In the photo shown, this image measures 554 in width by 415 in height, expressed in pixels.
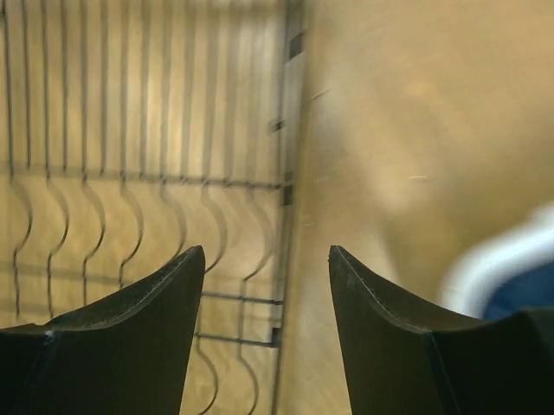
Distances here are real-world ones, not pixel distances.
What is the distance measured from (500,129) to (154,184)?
279mm

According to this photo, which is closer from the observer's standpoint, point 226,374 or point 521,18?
point 521,18

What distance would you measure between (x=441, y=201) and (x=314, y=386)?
18.8 centimetres

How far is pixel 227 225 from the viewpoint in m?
0.289

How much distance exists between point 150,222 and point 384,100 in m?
0.221

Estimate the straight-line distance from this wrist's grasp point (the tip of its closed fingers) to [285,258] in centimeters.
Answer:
13.7

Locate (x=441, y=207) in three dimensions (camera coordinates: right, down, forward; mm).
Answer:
(125, -1, 260)

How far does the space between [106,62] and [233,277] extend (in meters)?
0.218

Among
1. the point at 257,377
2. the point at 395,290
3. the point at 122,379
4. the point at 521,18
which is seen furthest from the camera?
the point at 257,377

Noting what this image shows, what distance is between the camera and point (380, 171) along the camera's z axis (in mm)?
265

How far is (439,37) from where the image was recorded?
0.813 feet

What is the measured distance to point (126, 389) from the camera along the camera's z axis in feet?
0.241

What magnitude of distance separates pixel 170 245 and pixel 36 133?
0.535 feet

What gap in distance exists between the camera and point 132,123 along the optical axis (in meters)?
0.293

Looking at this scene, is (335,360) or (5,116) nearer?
(335,360)

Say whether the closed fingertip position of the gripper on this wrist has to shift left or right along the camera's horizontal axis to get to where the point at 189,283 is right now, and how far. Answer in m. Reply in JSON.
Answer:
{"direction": "left", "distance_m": 0.026}

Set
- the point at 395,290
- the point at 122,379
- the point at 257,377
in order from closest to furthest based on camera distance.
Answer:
the point at 122,379, the point at 395,290, the point at 257,377

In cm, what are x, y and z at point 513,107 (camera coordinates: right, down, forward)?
(17.1, -7.4, 24.4)

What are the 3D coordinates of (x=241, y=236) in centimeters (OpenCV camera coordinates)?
(-3.2, 2.3, 28.8)

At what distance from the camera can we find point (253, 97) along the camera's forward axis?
27.4cm

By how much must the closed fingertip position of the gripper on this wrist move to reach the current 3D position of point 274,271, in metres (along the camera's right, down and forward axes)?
(0.002, 0.033, 0.138)

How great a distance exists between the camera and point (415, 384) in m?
0.059

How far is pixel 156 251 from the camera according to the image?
0.302 m

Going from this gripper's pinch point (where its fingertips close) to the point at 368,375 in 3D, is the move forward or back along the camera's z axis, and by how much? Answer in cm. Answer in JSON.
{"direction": "back", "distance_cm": 6.4}

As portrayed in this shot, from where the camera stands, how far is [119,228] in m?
0.306

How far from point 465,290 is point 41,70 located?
0.408 m

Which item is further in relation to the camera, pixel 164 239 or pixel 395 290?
pixel 164 239
